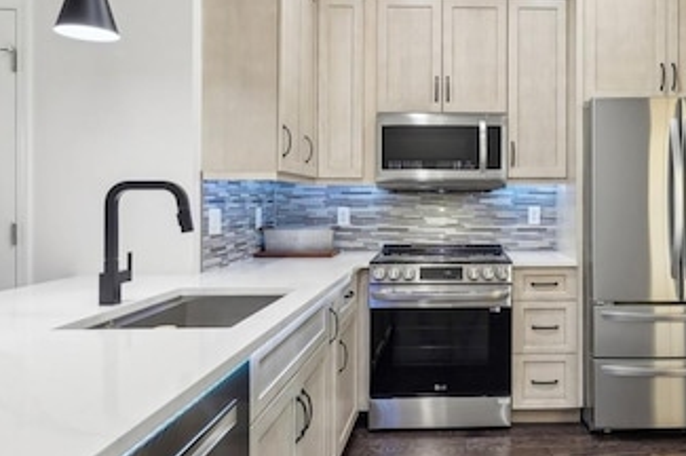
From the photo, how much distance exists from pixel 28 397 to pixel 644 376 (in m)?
2.90

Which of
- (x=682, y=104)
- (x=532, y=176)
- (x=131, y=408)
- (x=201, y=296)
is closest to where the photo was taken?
(x=131, y=408)

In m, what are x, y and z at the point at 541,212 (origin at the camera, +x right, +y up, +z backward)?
(1.33, 0.11, -3.94)

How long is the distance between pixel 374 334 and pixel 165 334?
197 centimetres

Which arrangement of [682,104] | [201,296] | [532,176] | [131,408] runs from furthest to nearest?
[532,176], [682,104], [201,296], [131,408]

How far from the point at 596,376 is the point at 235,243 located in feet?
6.81

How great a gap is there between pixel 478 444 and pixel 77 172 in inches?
90.3

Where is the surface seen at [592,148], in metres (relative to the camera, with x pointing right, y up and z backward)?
(1.34, 0.43, -3.12)

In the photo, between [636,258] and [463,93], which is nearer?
[636,258]

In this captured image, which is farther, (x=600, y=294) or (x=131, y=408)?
(x=600, y=294)

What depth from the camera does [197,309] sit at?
7.90 ft

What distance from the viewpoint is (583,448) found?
297cm

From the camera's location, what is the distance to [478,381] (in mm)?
3289

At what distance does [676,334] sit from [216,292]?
2.32m

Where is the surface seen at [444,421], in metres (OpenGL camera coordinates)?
(0.56, -1.06, -3.31)

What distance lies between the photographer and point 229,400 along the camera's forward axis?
139 cm

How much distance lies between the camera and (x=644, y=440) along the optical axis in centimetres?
302

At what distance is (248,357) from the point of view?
1.46 meters

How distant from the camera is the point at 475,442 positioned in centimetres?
316

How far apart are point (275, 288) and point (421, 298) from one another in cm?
118

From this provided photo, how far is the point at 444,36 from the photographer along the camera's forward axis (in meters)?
3.69

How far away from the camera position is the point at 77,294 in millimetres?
2229
